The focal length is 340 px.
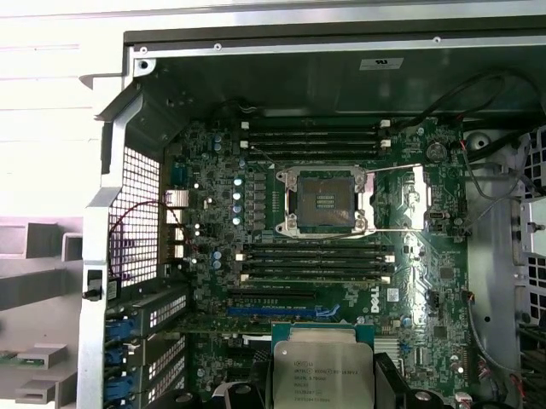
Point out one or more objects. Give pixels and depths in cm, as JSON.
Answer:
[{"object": "cpu", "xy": [322, 368], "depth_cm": 14.4}]

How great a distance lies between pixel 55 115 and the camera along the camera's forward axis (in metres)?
0.397

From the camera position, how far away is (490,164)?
0.353m

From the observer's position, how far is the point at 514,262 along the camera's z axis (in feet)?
1.132

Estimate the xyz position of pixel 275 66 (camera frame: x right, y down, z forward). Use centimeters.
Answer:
(0.2, -10.0, 23.4)

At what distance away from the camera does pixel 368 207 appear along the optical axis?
1.123 ft

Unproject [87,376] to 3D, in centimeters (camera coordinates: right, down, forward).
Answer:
(-11.3, 10.3, 20.5)

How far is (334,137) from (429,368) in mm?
250

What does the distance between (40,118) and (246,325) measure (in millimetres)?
346

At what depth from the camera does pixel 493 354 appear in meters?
0.340

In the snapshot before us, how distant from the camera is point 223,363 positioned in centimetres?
35.0

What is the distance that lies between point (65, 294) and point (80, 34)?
0.926 ft

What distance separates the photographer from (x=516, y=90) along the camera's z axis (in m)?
0.278

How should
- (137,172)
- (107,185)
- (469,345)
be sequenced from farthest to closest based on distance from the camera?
(469,345) → (137,172) → (107,185)

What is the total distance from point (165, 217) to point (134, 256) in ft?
0.210

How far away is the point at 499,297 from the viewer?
1.129ft

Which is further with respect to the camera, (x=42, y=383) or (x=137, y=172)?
(x=42, y=383)

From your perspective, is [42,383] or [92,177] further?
[42,383]
